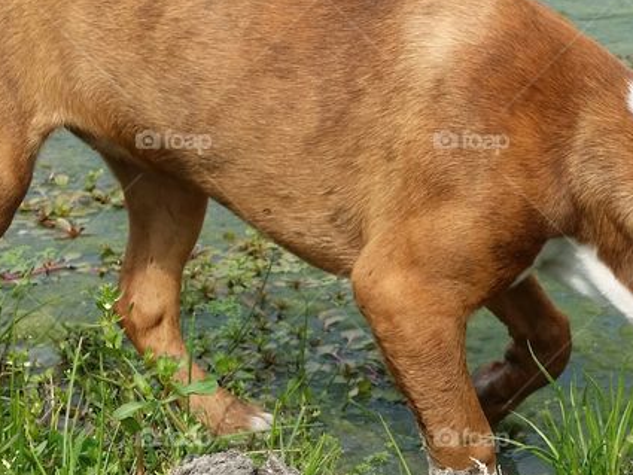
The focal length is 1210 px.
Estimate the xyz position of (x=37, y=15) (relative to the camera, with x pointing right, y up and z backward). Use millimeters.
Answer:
(-972, 781, -4335)

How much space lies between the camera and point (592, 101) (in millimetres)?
3835

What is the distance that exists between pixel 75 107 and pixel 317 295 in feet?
5.80

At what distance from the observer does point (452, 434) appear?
12.5 ft

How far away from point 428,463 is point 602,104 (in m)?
1.36

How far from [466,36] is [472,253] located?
746 millimetres

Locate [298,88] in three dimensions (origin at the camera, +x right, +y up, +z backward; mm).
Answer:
(-59, 504, -4093)

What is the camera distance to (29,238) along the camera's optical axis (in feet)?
21.2

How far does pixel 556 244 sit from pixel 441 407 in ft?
2.15

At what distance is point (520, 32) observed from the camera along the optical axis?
154 inches

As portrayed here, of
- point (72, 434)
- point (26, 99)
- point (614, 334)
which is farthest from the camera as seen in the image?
point (614, 334)

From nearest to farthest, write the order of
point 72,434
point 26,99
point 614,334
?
1. point 72,434
2. point 26,99
3. point 614,334

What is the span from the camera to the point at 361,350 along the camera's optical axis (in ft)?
17.0

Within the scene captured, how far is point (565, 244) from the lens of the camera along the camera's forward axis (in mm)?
3917

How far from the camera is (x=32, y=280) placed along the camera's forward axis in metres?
5.72

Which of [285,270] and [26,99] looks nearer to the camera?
[26,99]

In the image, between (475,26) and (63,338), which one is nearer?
(475,26)

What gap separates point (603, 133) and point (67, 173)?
180 inches

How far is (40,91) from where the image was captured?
4.35m

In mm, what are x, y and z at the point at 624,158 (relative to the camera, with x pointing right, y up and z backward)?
(964, 246, -3702)

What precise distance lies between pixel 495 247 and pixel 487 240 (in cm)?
4

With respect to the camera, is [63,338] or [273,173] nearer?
[273,173]

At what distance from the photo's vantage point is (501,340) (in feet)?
17.5
